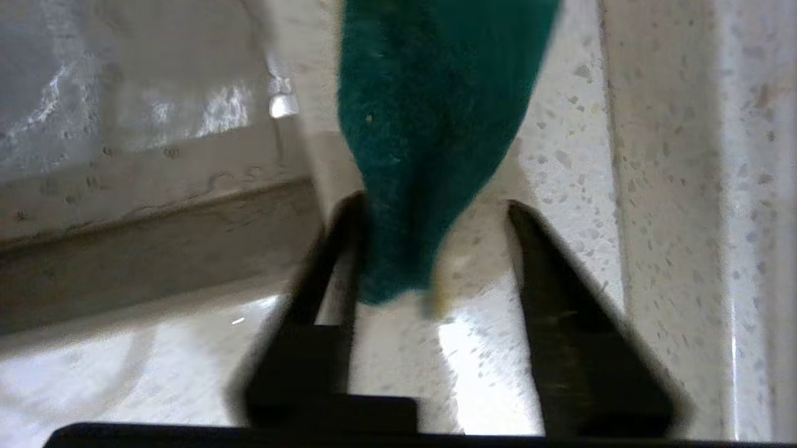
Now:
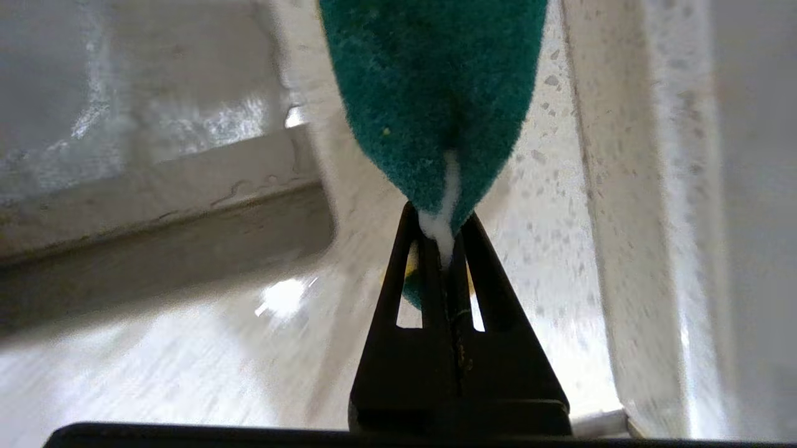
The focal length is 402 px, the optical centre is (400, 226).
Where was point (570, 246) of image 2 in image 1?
[593, 260]
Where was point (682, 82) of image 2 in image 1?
[757, 74]
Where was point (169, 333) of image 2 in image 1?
[130, 355]
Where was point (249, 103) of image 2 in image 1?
[231, 91]
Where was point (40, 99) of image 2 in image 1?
out of view
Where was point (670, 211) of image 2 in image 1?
[729, 228]
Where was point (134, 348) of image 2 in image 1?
[87, 372]
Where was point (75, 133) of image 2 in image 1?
[34, 117]
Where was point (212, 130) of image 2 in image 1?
[189, 118]
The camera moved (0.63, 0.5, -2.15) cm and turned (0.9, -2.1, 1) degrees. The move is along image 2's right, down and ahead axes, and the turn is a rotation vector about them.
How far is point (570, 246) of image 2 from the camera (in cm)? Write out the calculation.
In image 1: (593, 260)
Lens distortion: small
Without the rotation = (593, 260) rotated by (-0.9, 2.1, -1) degrees = (612, 263)
Disparity in x = 612 - 570 = 42 px
Pixels from centre = 612 - 400 = 212 px
Depth = (focal length * move right - pixels from centre * move ahead) / disparity = (402 * 0.63 - 212 * (-2.15)) / 42 = (253.26 - (-455.8)) / 42 = 709.06 / 42 = 16.9 cm
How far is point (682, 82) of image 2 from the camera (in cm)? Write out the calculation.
In image 1: (757, 74)
Lens distortion: small
Without the rotation = (757, 74) rotated by (-0.9, 2.1, -1) degrees = (779, 70)
Disparity in x = 779 - 682 = 97 px
Pixels from centre = 779 - 400 = 379 px
Depth = (focal length * move right - pixels from centre * move ahead) / disparity = (402 * 0.63 - 379 * (-2.15)) / 97 = (253.26 - (-814.85)) / 97 = 1068.11 / 97 = 11.0 cm
